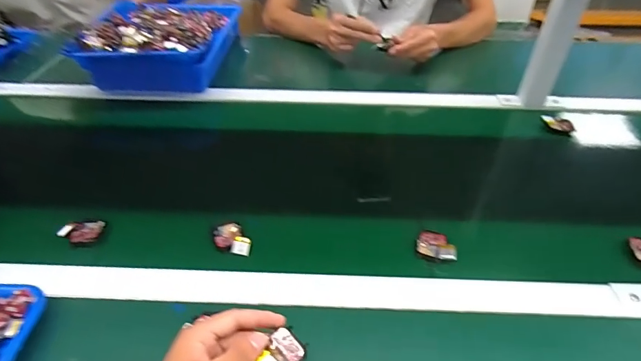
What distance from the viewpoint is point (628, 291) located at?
0.456 m

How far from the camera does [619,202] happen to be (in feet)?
2.336

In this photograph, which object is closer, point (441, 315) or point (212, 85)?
point (441, 315)

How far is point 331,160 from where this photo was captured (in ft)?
3.571

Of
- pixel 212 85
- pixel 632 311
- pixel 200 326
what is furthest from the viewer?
pixel 212 85

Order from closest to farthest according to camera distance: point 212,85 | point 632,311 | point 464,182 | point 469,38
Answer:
point 632,311 < point 212,85 < point 469,38 < point 464,182

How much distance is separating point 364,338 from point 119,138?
0.678 metres

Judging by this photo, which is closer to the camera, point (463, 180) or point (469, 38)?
point (469, 38)

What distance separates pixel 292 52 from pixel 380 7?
27.0 cm

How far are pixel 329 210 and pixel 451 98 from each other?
0.462 metres

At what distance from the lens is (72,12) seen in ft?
3.474

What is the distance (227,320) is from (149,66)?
0.544 meters

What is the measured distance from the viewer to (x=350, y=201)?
1131 millimetres

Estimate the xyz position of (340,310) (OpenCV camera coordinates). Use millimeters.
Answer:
(23, 149, 464)

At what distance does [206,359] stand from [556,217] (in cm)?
73.6

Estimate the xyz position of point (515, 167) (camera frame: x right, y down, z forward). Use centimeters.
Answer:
(40.6, -2.8, 84.3)

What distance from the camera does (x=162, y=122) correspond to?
91.1 cm

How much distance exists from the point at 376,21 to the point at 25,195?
0.889m

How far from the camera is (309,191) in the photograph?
1.086 m

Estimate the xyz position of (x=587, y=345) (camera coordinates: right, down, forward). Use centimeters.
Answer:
(28.1, 17.4, 42.6)

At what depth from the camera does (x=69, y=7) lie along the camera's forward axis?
104.3cm

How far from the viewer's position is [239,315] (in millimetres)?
360
